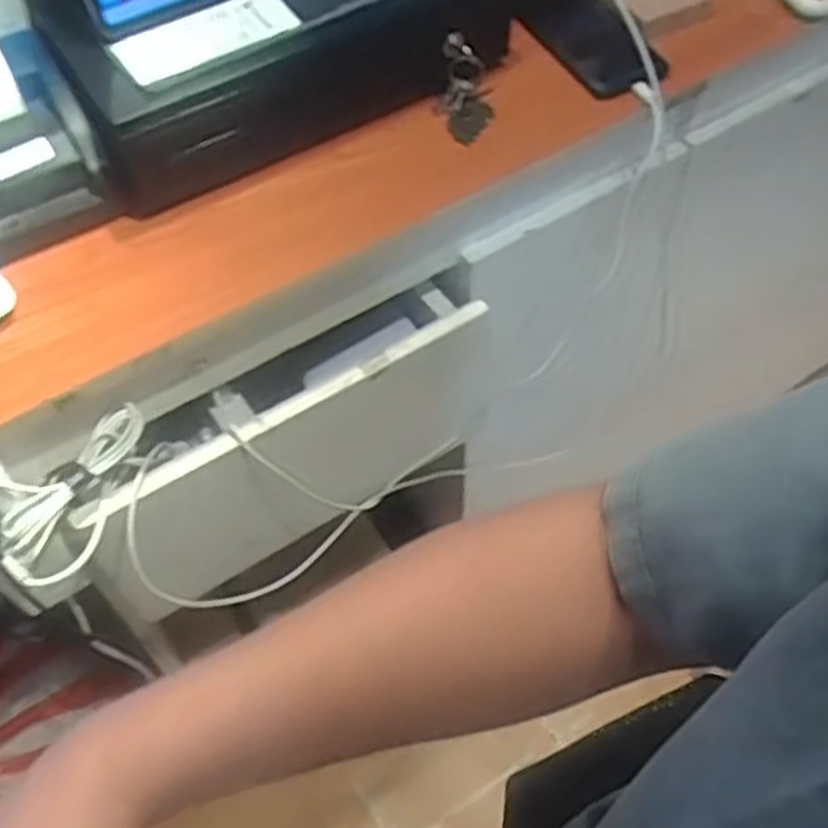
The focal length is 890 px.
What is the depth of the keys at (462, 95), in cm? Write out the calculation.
Edges: (449, 33), (472, 142)
True size ≈ 9.3 cm
Size in pixels = √((472 − 449)² + (142 − 33)²) = 111 px
Distance from the camera = focal length × true size / size in pixels = 890 × 9.3 / 111 = 74.6 cm
